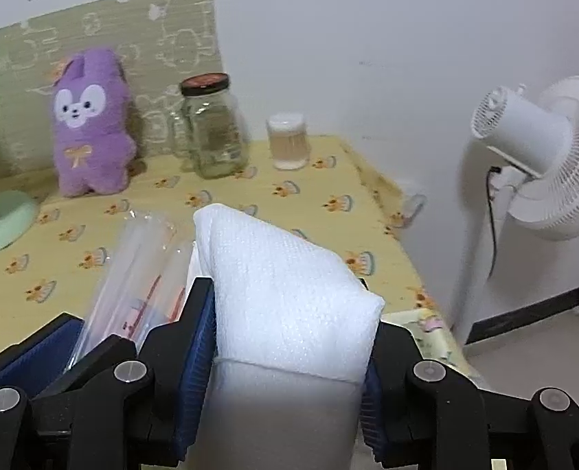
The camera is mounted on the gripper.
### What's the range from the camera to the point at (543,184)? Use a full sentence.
The camera sees the point at (543,184) at a depth of 59.7 centimeters.

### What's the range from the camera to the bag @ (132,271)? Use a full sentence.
The camera sees the bag @ (132,271) at a depth of 14.2 centimeters.

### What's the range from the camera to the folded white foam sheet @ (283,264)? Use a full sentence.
The camera sees the folded white foam sheet @ (283,264) at a depth of 10.4 centimeters.

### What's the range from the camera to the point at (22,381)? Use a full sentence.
The camera sees the point at (22,381) at a depth of 10.2 centimeters.

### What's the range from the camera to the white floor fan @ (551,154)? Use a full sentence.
The camera sees the white floor fan @ (551,154) at a depth of 56.8 centimeters.

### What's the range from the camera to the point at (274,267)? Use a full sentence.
The camera sees the point at (274,267) at a depth of 10.4 centimeters.

